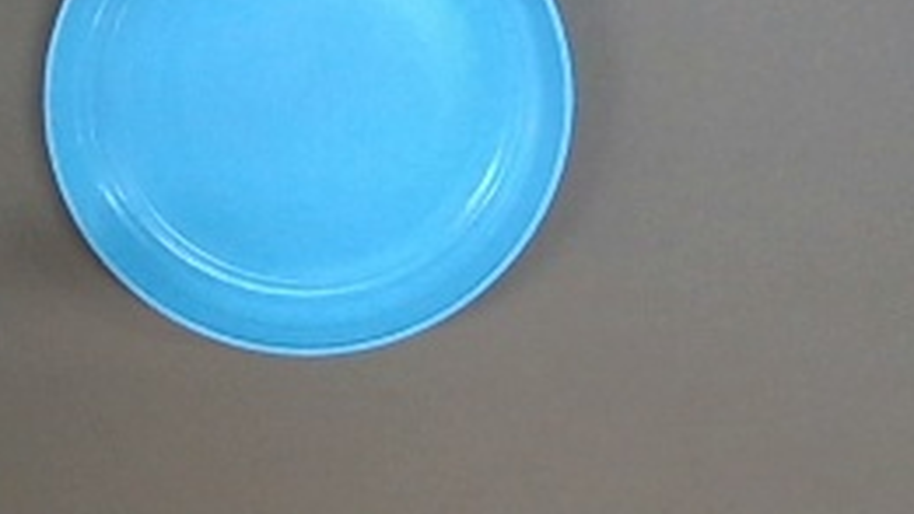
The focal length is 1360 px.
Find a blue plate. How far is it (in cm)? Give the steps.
Pixel: (309, 54)
Edge pixels: (47, 97), (572, 97)
Size in the image = 572 − 47 = 525 px
Real size ≈ 19.5 cm
Depth = focal length × real size / size in the image = 1360 × 19.5 / 525 = 50.5 cm
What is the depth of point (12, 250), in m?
0.546
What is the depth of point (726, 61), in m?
0.518
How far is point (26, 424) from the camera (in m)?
0.574
